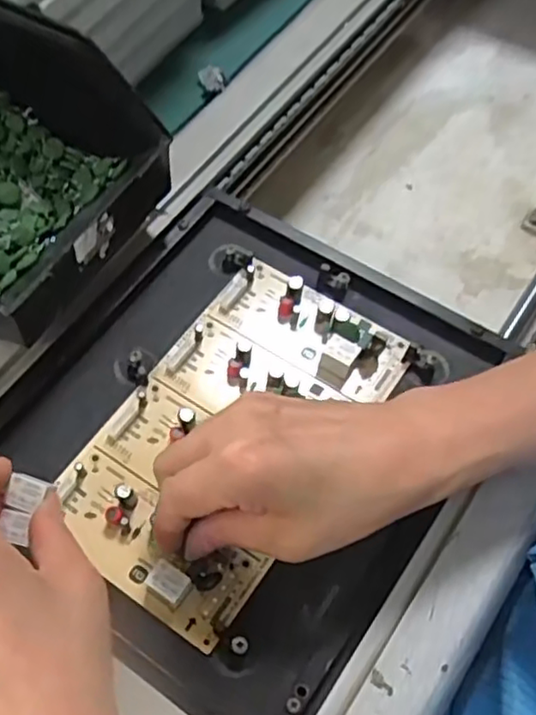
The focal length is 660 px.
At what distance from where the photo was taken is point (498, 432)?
0.990ft

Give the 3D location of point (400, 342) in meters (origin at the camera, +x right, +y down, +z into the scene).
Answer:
(0.079, -0.005, 0.425)

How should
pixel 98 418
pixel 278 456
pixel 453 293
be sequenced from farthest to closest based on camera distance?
1. pixel 453 293
2. pixel 98 418
3. pixel 278 456

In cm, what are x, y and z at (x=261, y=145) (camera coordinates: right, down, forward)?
(-0.8, -15.3, 51.9)

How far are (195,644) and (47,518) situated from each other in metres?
0.103

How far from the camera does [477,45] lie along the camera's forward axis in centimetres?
76.3

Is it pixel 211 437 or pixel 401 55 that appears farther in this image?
pixel 401 55

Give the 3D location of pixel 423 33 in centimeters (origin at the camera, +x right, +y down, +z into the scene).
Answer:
(15.4, -32.7, 75.6)

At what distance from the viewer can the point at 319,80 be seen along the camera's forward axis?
0.560 meters

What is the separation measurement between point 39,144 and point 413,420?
0.303m

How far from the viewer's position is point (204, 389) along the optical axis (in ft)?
1.299

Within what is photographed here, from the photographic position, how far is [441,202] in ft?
2.111

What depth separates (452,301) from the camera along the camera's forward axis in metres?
0.586

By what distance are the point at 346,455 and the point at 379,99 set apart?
1.767 ft

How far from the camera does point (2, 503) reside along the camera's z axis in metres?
0.295

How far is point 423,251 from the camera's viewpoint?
1.984ft

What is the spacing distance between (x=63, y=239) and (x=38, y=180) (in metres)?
0.065

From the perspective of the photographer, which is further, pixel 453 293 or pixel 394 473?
pixel 453 293

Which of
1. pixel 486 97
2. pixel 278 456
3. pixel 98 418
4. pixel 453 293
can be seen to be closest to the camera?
pixel 278 456

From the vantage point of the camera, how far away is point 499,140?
0.688 m

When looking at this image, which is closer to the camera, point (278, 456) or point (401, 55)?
point (278, 456)

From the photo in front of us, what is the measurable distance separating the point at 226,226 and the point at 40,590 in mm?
298

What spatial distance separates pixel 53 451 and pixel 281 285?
17.9 centimetres
